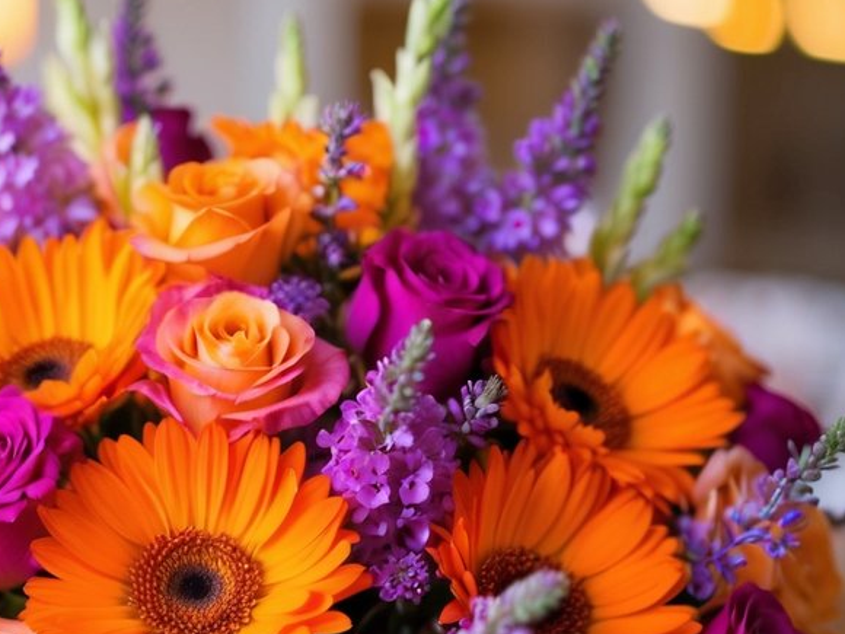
**Question:** Estimate how far from the lens the purple lavender sprig located at (2,140) is. (in inches) Roughly is fine.
**Answer:** 31 in, roughly.

**Question:** Give me the direct distance from the purple lavender sprig located at (2,140) to the orange gerbera daisy located at (193,572). (in inches) Roughly is fine.
**Answer:** Roughly 6 in.

